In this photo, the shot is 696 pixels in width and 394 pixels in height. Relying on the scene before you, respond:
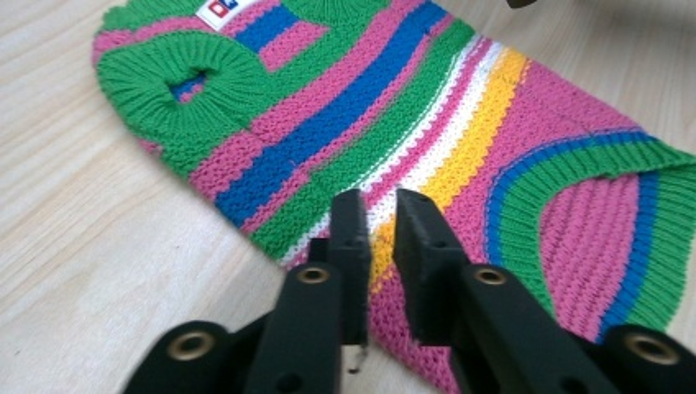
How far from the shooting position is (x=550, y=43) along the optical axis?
0.686 ft

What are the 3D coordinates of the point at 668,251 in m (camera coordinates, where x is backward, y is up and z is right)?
(-0.150, -0.023, 0.136)

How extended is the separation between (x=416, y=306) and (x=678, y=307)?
14.0cm

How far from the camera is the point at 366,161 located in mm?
147

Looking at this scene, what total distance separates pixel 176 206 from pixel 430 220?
3.89 inches

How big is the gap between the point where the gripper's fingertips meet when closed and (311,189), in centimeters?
3.5

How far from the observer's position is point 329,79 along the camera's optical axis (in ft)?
0.532

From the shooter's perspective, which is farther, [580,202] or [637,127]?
[637,127]

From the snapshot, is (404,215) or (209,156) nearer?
(404,215)

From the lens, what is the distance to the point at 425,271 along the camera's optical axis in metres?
0.074

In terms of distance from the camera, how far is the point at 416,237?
8.1cm

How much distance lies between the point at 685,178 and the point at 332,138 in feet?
0.538

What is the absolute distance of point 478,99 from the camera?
0.170 meters

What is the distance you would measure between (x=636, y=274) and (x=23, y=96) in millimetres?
261

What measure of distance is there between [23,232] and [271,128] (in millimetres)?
94

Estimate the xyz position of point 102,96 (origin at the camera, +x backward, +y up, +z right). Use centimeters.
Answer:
(-15.1, 4.3, -10.5)

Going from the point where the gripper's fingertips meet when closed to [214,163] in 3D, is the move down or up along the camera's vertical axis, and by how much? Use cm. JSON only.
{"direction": "up", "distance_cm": 2.0}

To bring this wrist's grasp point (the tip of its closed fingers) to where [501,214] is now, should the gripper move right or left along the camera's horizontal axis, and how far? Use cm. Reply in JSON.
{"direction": "right", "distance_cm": 5.3}

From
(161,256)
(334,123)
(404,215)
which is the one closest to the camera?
(404,215)

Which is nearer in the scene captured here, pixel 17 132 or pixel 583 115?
pixel 17 132

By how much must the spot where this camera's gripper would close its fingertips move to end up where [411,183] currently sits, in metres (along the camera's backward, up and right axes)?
(-0.032, 0.013, 0.016)

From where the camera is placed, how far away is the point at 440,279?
7.5 cm

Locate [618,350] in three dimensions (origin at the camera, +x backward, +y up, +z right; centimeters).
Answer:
(-5.4, -2.3, 4.1)

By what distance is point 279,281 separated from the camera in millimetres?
129

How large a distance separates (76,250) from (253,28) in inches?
4.71

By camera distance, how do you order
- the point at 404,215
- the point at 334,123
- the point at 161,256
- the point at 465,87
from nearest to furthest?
1. the point at 404,215
2. the point at 161,256
3. the point at 334,123
4. the point at 465,87

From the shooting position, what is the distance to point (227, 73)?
6.12 inches
